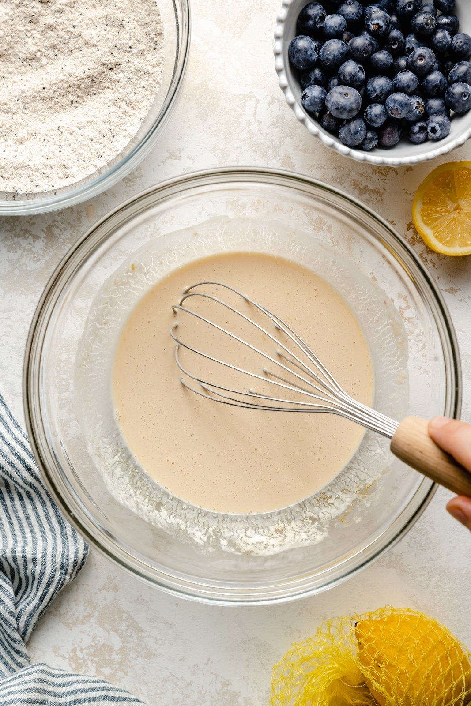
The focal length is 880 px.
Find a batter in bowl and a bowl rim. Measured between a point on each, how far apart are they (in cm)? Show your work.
Batter in bowl: at (227, 433), depth ≈ 51.6 cm
Bowl rim: at (65, 488), depth ≈ 50.0 cm
Difference in the image plane ≈ 9.6 cm
Depth difference = 51.6 − 50.0 = 1.6 cm
Distance = √(difference in the image plane² + depth difference²) = √(9.6² + 1.6²) = 9.7 cm
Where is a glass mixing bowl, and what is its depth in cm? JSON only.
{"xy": [171, 245], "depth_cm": 52.2}
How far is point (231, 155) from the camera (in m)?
0.521
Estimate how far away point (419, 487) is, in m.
0.495
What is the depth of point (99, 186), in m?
0.501
